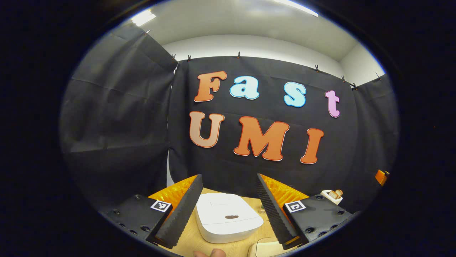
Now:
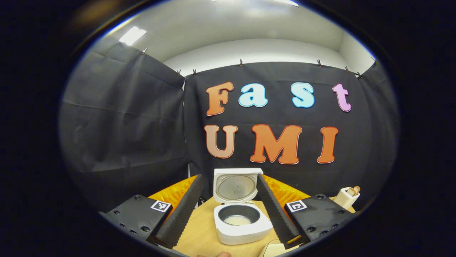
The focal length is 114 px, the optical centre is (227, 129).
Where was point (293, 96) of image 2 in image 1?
[285, 94]
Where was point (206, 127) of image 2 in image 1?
[191, 113]
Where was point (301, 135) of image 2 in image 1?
[288, 133]
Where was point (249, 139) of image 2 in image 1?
[235, 130]
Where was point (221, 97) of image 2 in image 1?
[212, 84]
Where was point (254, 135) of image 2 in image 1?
[241, 126]
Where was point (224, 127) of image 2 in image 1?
[211, 115]
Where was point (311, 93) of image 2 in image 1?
[303, 94]
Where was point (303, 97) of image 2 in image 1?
[295, 97]
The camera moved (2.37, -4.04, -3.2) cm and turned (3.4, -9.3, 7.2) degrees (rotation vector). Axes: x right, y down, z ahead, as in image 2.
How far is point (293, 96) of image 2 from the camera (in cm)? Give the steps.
Match in image 1: (285, 94)
Lens distortion: too large to triangulate
Estimated depth ≈ 72.3 cm
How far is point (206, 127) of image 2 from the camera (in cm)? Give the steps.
Match in image 1: (191, 113)
Lens distortion: small
Without the rotation = (191, 113) rotated by (-3.4, 9.3, -7.2) degrees = (209, 124)
Parallax in x = 209 - 206 = 3 px, too small to triangulate
Estimated depth ≈ 101.7 cm
